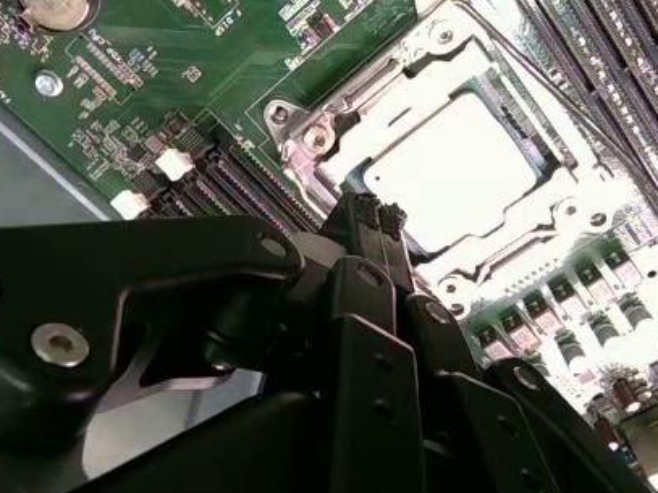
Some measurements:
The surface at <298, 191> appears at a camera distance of 21.0 centimetres.
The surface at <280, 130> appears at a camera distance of 19.9 centimetres.
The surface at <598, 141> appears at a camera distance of 20.0 centimetres.
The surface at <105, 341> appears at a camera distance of 7.5 centimetres.
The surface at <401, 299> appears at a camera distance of 12.9 centimetres.
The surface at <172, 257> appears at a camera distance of 9.6 centimetres.
